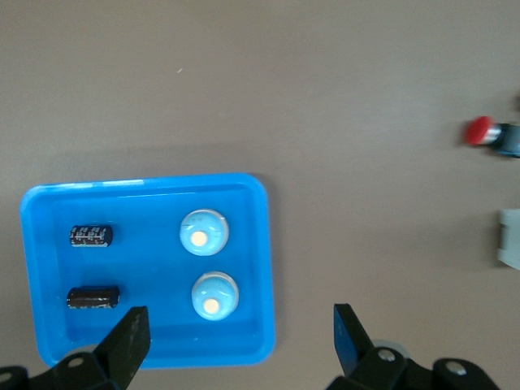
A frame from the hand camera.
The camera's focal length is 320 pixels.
In the photo, does the small black capacitor located at (84, 236) appear to the left of the hand?
yes
What's the camera's distance to the small black capacitor located at (84, 236) in meters? Just the number.
0.416
